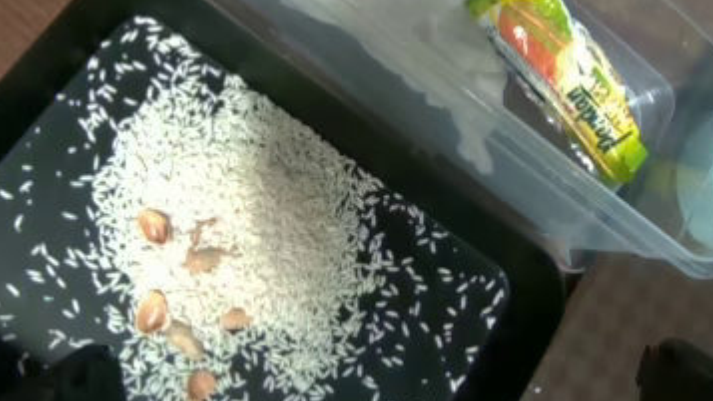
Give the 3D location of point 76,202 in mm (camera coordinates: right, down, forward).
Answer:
(-128, 0, 303)

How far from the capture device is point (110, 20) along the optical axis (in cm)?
30.8

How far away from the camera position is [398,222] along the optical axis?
0.344 m

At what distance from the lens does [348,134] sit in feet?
1.104

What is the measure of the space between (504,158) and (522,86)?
0.084 m

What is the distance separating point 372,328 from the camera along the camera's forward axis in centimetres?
33.6

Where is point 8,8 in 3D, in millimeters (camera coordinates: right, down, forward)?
(-165, -91, 305)

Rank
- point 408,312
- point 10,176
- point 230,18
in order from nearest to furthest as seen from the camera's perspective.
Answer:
1. point 10,176
2. point 230,18
3. point 408,312

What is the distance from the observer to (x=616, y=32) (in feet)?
1.220

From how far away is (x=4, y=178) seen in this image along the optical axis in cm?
29.6

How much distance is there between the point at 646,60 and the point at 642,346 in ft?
0.551

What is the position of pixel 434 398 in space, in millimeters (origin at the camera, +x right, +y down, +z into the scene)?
(40, 101, 342)

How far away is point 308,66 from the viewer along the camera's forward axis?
0.328m

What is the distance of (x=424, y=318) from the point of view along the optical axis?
344mm

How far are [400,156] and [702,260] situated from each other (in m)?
0.149

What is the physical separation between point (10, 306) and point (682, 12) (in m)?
0.353

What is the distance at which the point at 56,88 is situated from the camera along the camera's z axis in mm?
302

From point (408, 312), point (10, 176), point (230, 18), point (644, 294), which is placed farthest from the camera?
point (644, 294)

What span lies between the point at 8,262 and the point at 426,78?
20.1cm

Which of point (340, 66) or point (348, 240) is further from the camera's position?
point (348, 240)

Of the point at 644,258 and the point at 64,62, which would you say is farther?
the point at 644,258

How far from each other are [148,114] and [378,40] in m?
0.123

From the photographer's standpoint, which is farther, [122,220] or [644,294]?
[644,294]
